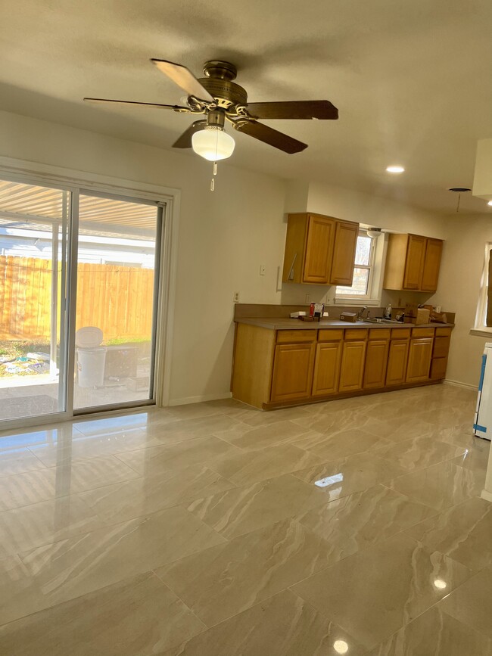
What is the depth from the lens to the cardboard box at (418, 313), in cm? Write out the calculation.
Edges: (404, 315), (430, 315)
Actual size across the line of sight: about 34.9 cm
Size in pixels = 430 - 404 = 26 px
Focal length: about 470 px
Distance from the camera = focal length * actual size / size in pixels = 470 * 34.9 / 26 = 630.9 cm
